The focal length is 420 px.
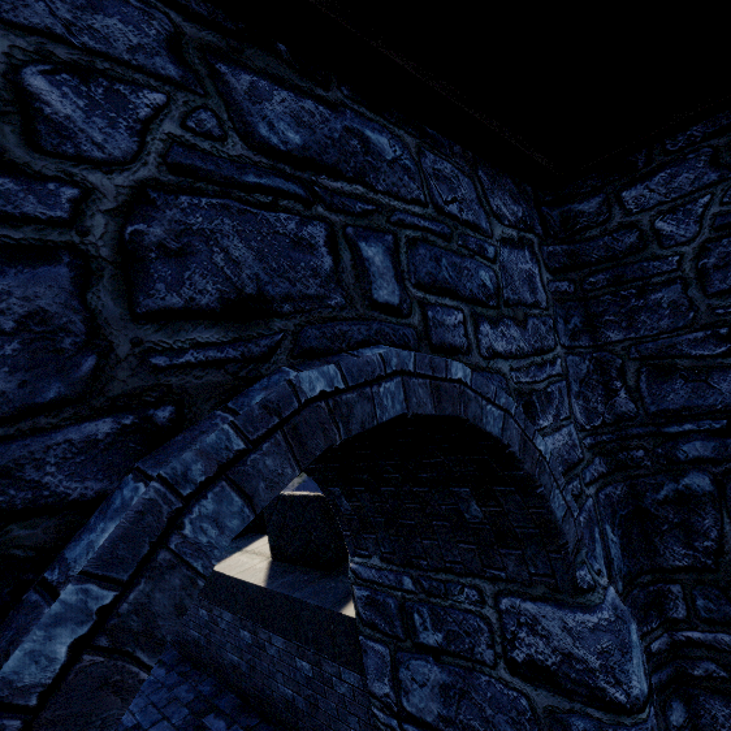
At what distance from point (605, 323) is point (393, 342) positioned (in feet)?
9.05

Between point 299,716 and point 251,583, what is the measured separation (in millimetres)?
1538

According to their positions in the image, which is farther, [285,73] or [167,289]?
[285,73]

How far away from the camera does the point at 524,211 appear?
3597 mm

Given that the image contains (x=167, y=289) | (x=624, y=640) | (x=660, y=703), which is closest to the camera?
(x=167, y=289)

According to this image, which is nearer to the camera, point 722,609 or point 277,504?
point 722,609

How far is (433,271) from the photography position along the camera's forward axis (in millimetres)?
2354

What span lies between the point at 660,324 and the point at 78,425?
416 centimetres

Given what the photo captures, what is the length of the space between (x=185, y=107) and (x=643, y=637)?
15.6 ft

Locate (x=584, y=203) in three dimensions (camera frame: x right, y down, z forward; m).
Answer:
(2.01, -1.50, 3.89)

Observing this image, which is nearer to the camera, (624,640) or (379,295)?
(379,295)

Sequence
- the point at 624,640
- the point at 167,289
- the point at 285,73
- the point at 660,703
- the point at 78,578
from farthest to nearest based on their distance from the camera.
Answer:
the point at 660,703, the point at 624,640, the point at 285,73, the point at 167,289, the point at 78,578

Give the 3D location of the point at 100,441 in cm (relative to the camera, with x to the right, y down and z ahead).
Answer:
(-68, 19, 105)

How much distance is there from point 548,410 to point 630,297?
151 cm

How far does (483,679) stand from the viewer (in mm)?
3172

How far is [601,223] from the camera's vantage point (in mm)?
3842

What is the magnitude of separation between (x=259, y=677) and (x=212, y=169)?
6349 mm

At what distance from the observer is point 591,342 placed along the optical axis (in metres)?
3.84

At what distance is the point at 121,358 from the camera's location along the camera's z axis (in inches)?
44.0

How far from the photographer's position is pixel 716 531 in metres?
3.49

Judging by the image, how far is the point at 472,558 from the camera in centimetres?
314

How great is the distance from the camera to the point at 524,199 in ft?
12.0

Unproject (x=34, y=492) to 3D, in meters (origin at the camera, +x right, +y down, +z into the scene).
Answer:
(-0.76, 0.29, 0.93)
